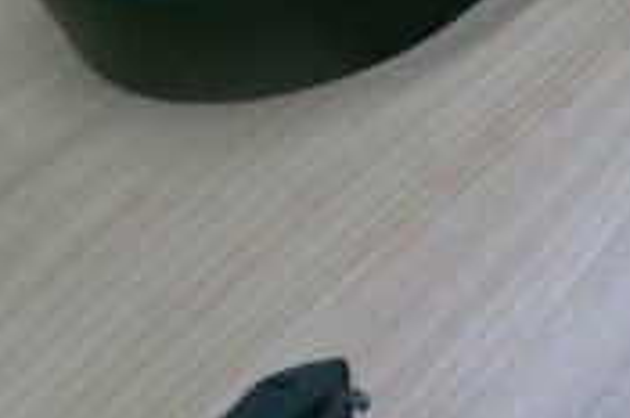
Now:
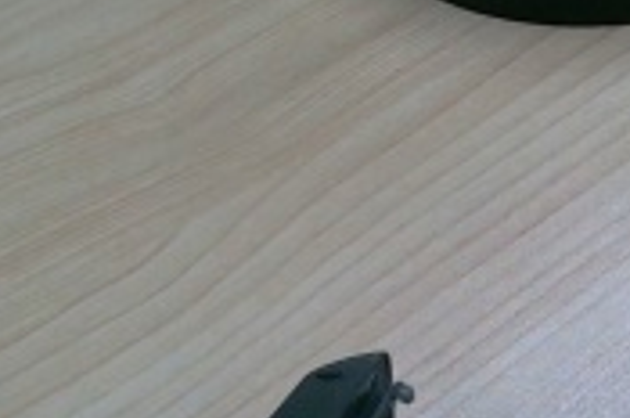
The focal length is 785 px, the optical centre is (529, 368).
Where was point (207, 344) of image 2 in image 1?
out of view
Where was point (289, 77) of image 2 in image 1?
out of view
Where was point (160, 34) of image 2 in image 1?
out of view
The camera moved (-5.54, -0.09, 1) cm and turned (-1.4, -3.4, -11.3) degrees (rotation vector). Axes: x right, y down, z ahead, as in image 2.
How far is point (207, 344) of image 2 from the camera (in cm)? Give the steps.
In image 1: out of view, so can't triangulate
Depth by eye ≈ 15.6 cm
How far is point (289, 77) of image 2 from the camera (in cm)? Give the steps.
In image 1: out of view, so can't triangulate
Depth by eye ≈ 20.0 cm
